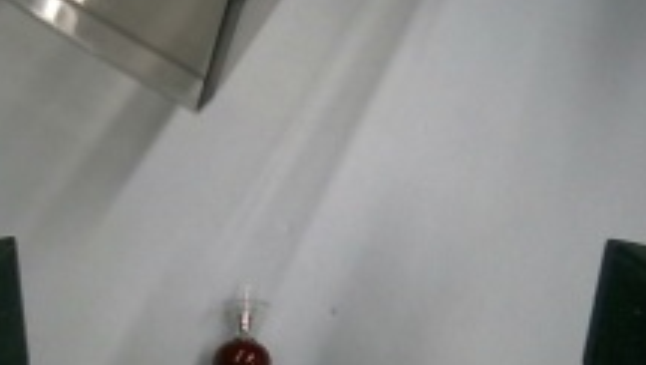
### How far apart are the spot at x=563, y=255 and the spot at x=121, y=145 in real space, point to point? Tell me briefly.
Roughly 11.1 cm.

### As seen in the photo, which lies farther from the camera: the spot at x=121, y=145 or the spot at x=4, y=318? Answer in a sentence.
The spot at x=121, y=145, it's more distant.

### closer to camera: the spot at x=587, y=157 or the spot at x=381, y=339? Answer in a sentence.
The nearer one is the spot at x=381, y=339.

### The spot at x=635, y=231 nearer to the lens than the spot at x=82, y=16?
No.

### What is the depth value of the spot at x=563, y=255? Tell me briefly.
Roughly 16.6 cm from the viewpoint.

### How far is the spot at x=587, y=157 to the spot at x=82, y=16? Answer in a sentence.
My estimate is 13.4 cm.

